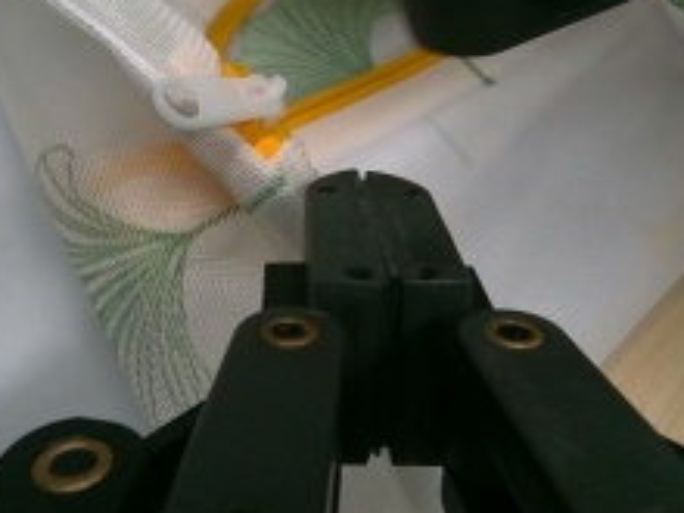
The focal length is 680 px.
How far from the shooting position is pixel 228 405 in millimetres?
63

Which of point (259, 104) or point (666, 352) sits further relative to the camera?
point (666, 352)

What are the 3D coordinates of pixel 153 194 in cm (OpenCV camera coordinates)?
(-3.3, -1.1, 11.8)

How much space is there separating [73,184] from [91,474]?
0.258 feet

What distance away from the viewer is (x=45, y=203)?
4.80 inches

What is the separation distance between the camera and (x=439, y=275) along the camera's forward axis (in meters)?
0.083

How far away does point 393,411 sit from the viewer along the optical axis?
86 mm

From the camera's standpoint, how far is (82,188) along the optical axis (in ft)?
0.410

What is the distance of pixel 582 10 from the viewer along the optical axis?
9.0 cm

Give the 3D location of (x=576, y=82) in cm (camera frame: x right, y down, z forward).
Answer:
(6.5, -4.9, 18.9)

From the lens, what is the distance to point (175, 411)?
11.0 cm

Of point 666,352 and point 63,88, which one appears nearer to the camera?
point 63,88

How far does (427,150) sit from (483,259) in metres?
0.029

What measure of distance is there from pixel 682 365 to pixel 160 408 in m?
0.148

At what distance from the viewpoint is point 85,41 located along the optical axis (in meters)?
0.128

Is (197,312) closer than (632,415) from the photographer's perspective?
No

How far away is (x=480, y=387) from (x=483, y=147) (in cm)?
10.8

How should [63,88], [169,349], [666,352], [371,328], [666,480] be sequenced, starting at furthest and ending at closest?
1. [666,352]
2. [63,88]
3. [169,349]
4. [371,328]
5. [666,480]

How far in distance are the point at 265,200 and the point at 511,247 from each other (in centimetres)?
6.5

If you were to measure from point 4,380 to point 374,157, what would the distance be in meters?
0.088

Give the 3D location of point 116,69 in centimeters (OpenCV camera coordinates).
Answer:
(-4.4, -3.6, 12.8)

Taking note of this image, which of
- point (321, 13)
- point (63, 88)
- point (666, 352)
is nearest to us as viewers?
point (63, 88)

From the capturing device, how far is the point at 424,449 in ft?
0.285
